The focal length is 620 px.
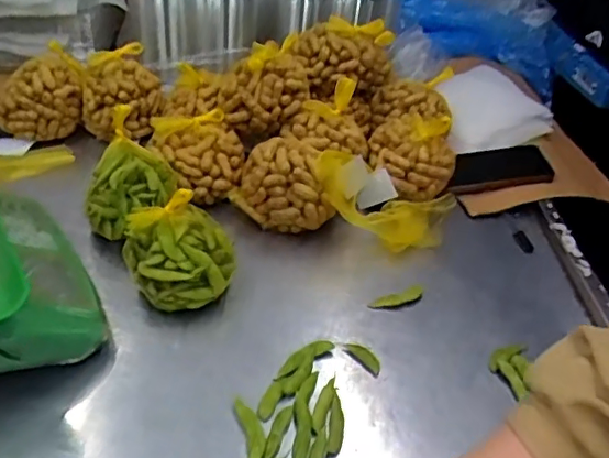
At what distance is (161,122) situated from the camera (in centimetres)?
75.0

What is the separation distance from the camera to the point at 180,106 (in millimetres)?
830

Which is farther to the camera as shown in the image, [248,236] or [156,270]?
[248,236]

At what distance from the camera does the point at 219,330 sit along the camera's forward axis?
638 millimetres

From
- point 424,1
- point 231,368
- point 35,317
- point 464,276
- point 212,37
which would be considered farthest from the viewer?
point 424,1

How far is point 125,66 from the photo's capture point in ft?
2.718

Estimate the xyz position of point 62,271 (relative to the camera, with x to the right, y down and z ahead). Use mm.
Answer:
(-244, 43, 618)

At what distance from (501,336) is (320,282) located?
20.4 centimetres

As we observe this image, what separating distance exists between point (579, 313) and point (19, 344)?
1.862ft

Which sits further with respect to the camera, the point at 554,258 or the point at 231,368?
the point at 554,258

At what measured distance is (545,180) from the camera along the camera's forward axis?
2.636 feet

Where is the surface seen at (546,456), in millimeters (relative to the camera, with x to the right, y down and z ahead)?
(137, 129, 346)

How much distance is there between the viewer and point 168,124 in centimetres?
75.0

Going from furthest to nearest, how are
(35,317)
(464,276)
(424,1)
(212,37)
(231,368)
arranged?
(424,1)
(212,37)
(464,276)
(231,368)
(35,317)

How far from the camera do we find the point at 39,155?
802mm

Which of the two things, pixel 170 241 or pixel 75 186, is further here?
pixel 75 186

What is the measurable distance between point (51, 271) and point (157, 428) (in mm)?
194

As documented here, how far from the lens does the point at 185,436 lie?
1.768ft

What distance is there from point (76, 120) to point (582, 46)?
0.821 metres

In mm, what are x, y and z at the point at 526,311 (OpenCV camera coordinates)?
(244, 90, 677)

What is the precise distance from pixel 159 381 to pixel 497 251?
16.60 inches

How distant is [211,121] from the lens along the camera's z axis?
773 millimetres

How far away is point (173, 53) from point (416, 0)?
1.312 ft
